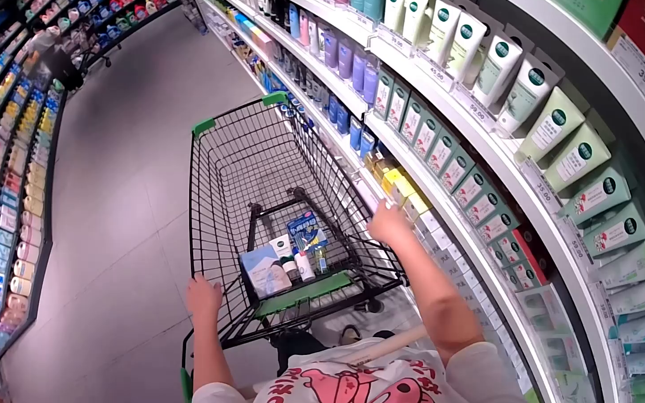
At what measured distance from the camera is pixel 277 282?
0.905 meters

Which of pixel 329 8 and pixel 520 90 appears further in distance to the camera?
pixel 329 8

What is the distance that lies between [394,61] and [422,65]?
3.15 inches

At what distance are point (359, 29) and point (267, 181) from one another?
0.702 m

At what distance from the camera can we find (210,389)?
0.315m

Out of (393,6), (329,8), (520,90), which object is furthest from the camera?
(329,8)

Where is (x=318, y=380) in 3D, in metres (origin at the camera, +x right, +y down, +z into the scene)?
(-0.004, 0.253, 0.330)

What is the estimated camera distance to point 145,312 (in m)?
1.299

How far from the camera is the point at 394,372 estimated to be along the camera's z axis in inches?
13.52

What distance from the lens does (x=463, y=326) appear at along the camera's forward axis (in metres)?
0.306

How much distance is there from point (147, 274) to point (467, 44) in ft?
5.874

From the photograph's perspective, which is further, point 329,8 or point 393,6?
point 329,8

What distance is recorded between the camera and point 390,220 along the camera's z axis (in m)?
0.470

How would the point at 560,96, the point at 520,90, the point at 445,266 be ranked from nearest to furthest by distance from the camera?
the point at 560,96 → the point at 520,90 → the point at 445,266

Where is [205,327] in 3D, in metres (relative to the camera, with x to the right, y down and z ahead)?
(-0.209, 0.220, 0.418)

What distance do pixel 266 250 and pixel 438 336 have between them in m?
0.732

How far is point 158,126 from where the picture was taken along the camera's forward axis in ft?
6.438

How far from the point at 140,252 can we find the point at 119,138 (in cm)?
130.5

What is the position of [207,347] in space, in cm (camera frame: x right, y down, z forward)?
(-19.9, 24.9, 39.5)

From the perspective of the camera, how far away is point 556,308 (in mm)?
387

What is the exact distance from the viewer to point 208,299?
47.0 centimetres

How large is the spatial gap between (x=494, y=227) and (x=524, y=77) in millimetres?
340
